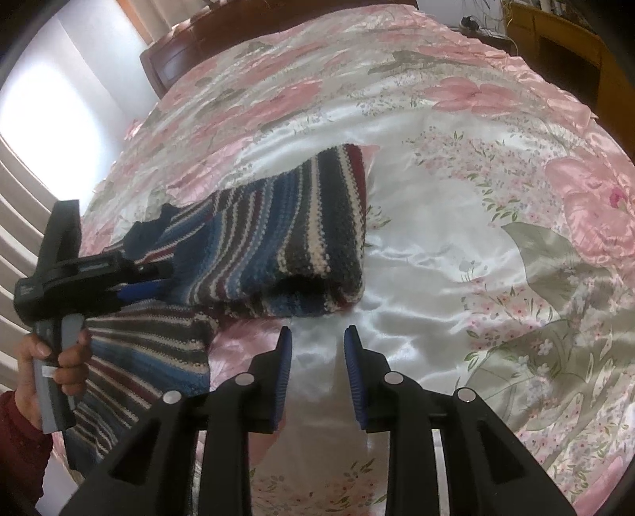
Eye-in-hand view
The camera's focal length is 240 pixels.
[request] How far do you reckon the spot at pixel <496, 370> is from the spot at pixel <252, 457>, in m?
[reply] 0.159 m
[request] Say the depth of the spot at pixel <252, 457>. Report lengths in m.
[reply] 0.121 m
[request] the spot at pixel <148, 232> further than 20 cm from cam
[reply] Yes
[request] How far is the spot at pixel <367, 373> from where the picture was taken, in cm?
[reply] 8.5 cm
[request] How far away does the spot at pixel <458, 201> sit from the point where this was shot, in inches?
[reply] 6.2 in
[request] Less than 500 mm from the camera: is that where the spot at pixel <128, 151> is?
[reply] No
